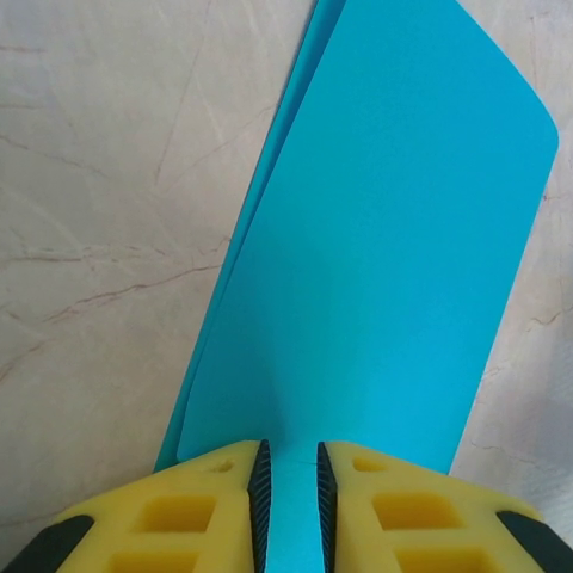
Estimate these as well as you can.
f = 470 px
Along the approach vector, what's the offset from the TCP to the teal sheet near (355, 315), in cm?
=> 2 centimetres
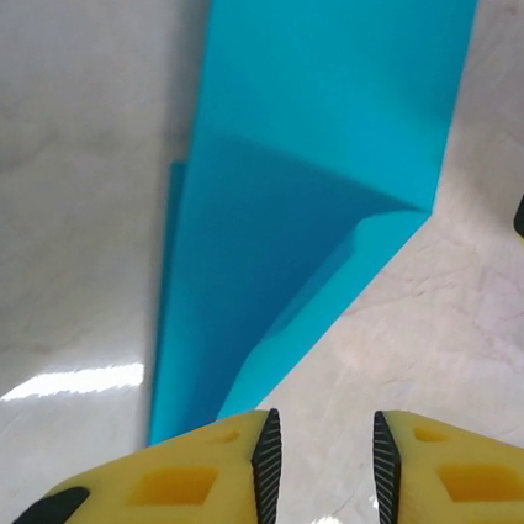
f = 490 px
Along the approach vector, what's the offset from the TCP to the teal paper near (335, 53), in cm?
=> 8 centimetres
